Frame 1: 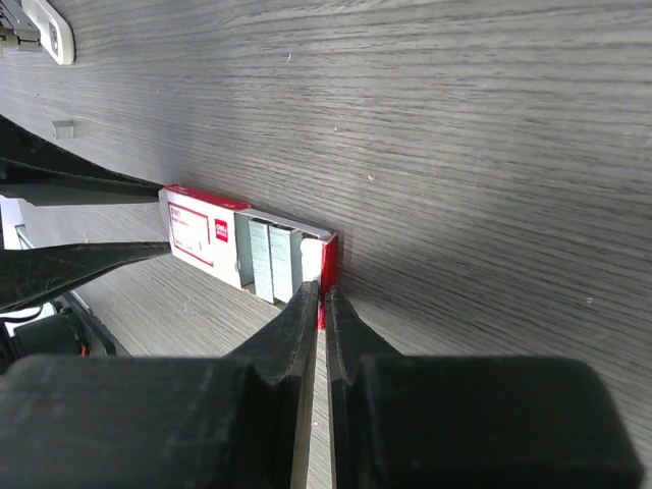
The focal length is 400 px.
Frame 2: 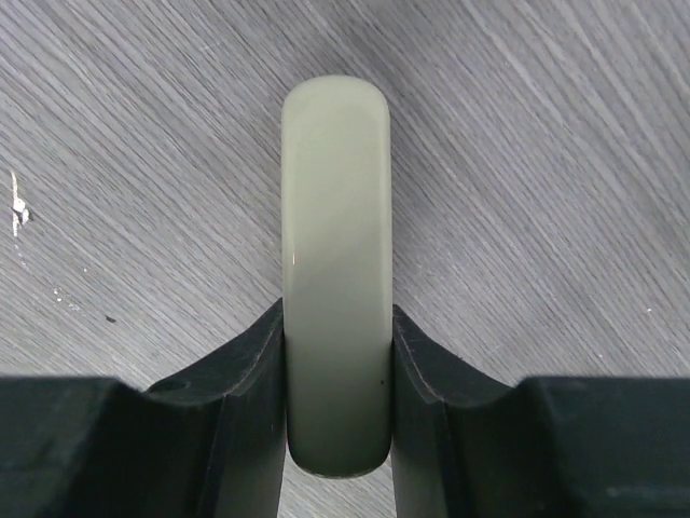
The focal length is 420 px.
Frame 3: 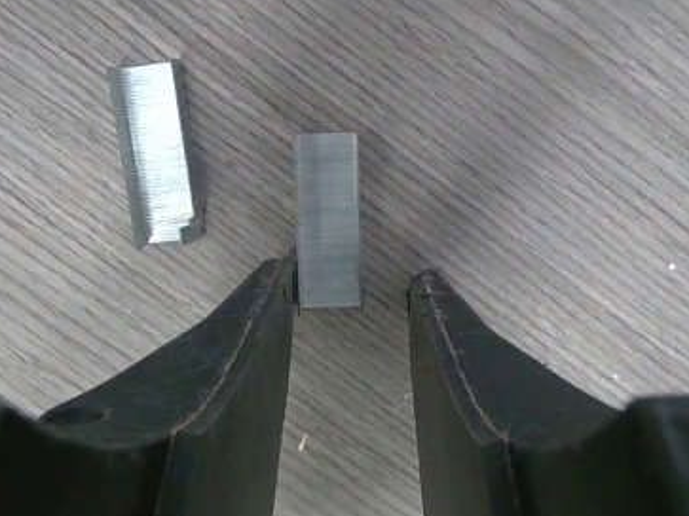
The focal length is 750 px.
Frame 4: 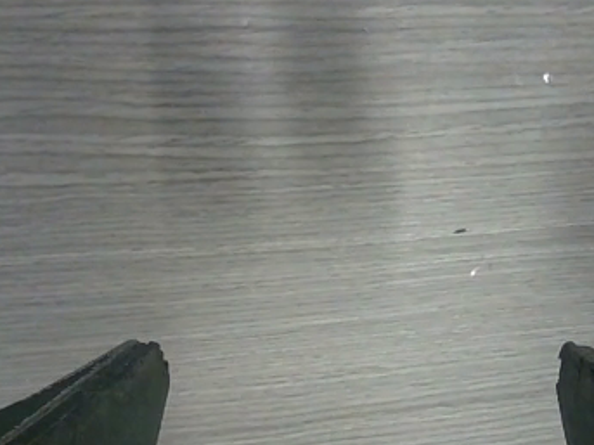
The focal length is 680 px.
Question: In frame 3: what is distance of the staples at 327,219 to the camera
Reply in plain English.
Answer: 15.0 cm from the camera.

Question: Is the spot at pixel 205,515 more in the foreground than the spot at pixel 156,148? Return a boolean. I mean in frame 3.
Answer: true

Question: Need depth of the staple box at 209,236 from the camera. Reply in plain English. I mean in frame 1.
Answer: It's roughly 18.8 cm from the lens.

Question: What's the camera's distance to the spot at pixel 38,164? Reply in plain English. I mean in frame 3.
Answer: It's about 14.9 cm away.

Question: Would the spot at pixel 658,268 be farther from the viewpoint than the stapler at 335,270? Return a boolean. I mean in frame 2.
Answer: true

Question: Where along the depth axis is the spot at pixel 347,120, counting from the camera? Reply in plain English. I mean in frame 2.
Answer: Approximately 10.0 cm.

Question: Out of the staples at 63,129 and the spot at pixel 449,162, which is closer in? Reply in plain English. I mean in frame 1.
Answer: The spot at pixel 449,162, I think.

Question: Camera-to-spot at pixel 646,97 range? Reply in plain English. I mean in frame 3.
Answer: Estimated at 14.6 cm.

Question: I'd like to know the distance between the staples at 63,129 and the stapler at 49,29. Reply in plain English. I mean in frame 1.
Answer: Around 7.8 cm, point to point.

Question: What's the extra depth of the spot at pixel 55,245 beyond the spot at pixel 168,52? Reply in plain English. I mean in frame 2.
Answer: By about 2.1 cm.

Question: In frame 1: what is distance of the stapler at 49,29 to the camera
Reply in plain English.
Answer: 27.0 cm, roughly.

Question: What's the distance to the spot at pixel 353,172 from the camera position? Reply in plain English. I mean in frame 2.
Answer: Maybe 10.1 cm.

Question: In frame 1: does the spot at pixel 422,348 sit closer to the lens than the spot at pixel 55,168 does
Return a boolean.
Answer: true

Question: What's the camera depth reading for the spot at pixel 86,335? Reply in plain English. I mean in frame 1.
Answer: I'd say 46.6 cm.

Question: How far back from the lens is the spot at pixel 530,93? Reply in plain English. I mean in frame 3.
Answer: Somewhere near 14.6 cm.

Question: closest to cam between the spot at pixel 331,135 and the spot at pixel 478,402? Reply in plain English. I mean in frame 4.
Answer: I'd say the spot at pixel 331,135.

